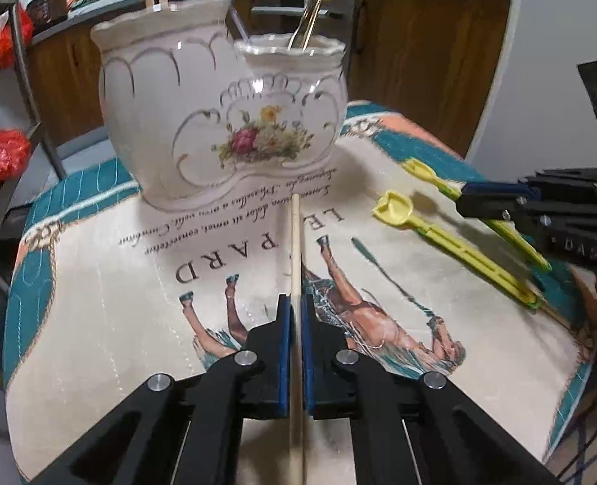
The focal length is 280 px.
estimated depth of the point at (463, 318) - 13.4 cm
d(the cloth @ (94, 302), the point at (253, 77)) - 16.3 cm
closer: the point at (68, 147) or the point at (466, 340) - The point at (466, 340)
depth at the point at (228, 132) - 14.9 cm
